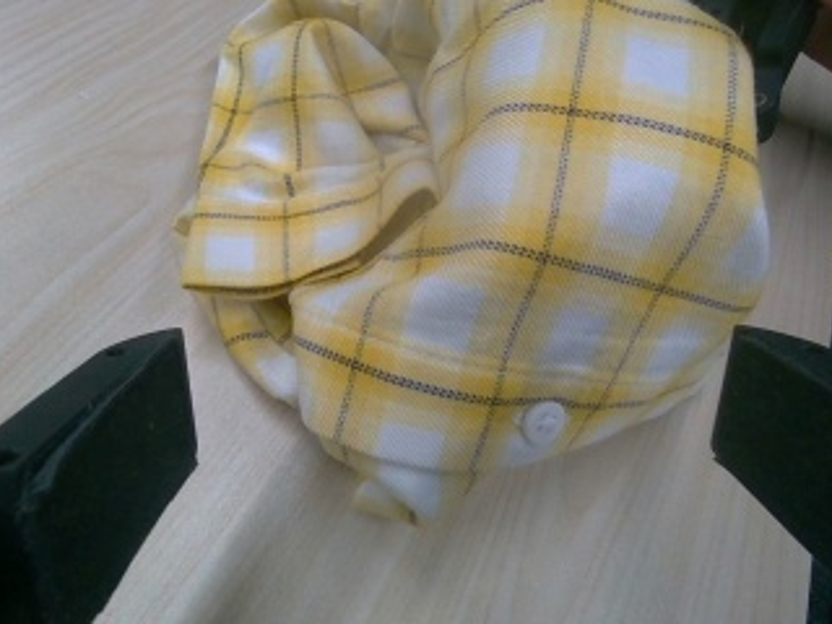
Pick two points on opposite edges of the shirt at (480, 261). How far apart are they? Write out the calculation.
Actual size ≈ 13.6 cm
Endpoints: (183, 261), (768, 261)
Size in pixels = 768 − 183 = 585 px
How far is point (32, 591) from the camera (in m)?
0.06
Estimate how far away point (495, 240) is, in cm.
10.3
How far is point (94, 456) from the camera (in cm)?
6.6
